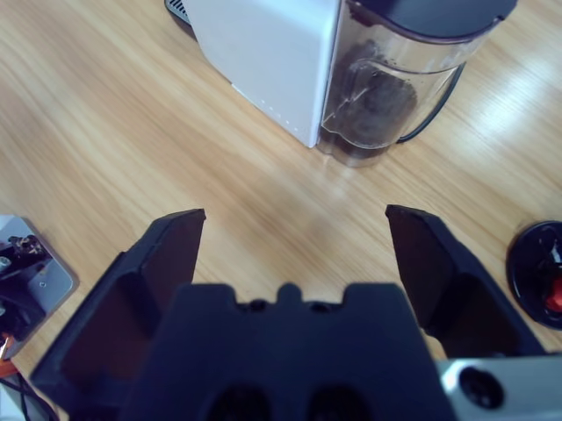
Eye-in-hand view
nearer the camera? the surface at [300, 239] or the surface at [410, 96]

the surface at [410, 96]

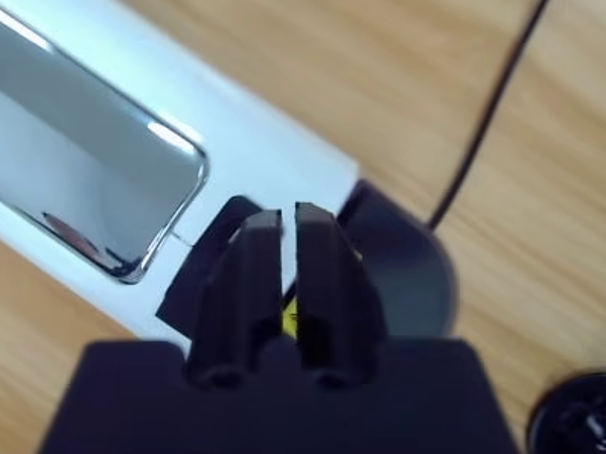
nearer the camera? the surface at [570, 148] or the surface at [215, 206]

the surface at [215, 206]

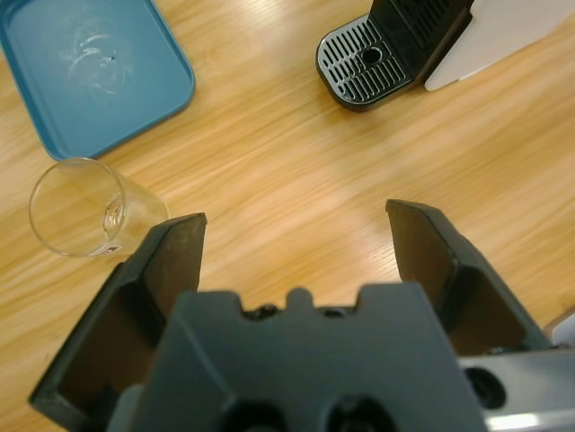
nearer the camera? the surface at [456, 37] or the surface at [453, 149]

the surface at [456, 37]

